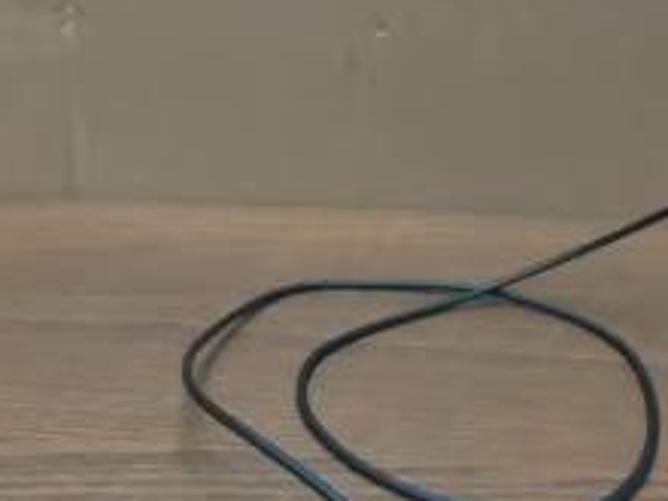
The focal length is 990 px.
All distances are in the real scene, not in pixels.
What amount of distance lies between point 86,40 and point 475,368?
1.020ft

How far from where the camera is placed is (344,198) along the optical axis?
634mm

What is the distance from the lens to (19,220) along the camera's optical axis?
0.60 meters

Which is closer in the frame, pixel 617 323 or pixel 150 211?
pixel 617 323

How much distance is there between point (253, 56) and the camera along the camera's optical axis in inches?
23.51

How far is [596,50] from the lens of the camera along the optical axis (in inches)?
23.31

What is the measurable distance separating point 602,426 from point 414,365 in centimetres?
8.8

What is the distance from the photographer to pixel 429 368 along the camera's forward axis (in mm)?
470

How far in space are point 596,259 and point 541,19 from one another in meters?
0.14

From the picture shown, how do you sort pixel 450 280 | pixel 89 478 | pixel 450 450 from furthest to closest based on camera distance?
1. pixel 450 280
2. pixel 450 450
3. pixel 89 478

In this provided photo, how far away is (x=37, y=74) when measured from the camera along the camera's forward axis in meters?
0.60

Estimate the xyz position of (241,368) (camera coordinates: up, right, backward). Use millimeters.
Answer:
(-56, -45, -464)

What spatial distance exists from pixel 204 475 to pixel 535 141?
32.3 centimetres

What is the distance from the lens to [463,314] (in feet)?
1.69

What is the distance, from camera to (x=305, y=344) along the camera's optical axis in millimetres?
486

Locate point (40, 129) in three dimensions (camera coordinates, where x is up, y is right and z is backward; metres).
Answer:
(0.079, -0.190, -0.619)

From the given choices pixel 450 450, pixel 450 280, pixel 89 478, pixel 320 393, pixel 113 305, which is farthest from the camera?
pixel 450 280

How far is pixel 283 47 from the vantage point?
59.4 centimetres

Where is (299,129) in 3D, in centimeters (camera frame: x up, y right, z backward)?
(7.6, -2.3, -61.5)

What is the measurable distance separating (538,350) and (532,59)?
0.635 feet

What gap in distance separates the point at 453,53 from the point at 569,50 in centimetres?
6.6

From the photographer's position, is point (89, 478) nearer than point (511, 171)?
Yes

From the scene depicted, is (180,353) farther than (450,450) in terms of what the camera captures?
Yes
